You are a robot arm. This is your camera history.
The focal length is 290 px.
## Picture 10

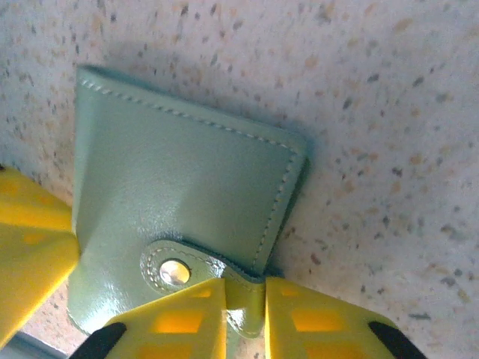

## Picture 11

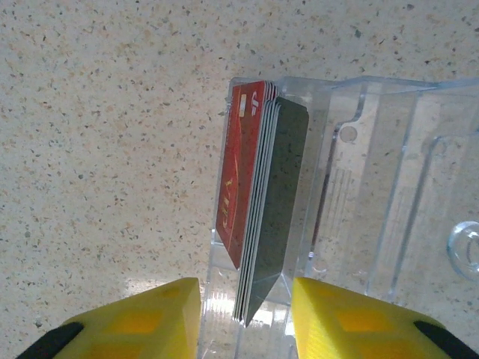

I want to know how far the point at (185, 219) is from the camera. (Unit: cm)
roughly 19.0 centimeters
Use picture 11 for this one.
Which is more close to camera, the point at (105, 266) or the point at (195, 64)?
the point at (195, 64)
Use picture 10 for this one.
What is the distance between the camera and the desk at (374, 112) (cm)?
roughly 7.4 centimeters
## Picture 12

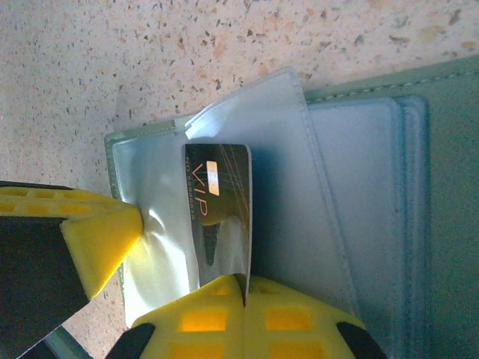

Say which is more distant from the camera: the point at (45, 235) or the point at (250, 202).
the point at (45, 235)
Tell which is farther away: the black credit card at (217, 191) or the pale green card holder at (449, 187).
the black credit card
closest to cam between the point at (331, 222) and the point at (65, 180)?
the point at (331, 222)
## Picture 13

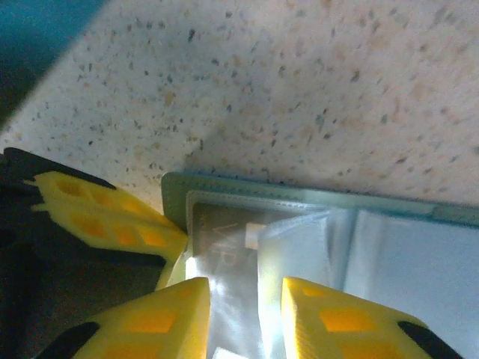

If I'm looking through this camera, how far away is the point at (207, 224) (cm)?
roughly 12.1 centimeters
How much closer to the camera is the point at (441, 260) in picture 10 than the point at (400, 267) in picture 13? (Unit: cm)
2.5 centimeters
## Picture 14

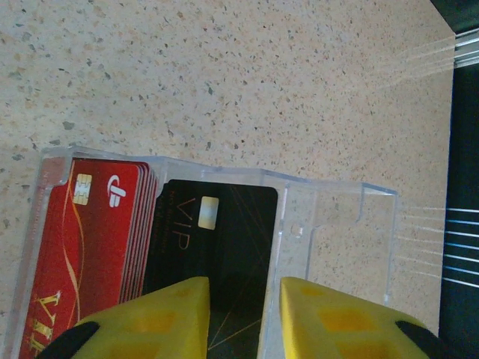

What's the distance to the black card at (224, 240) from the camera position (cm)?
roughly 8.6 centimeters
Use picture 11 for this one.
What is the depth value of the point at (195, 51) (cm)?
roughly 16.7 centimeters
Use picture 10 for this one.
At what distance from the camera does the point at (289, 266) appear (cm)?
roughly 9.7 centimeters
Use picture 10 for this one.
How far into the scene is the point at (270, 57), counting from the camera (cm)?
roughly 7.9 centimeters
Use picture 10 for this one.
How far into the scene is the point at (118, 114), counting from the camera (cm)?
roughly 8.7 centimeters
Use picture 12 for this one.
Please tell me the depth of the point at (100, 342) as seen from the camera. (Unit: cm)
roughly 21.7 centimeters
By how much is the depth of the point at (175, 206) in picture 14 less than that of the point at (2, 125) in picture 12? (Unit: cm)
19.6 centimeters
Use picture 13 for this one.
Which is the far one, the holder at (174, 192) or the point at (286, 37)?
the holder at (174, 192)
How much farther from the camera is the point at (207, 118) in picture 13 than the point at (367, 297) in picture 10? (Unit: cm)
2.3 centimeters
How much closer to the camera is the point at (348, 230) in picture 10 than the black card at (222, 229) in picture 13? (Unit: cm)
3.3 centimeters
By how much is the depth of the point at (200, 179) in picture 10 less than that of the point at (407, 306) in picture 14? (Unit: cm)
27.5 centimeters
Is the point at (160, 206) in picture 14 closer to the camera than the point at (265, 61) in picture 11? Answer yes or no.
yes
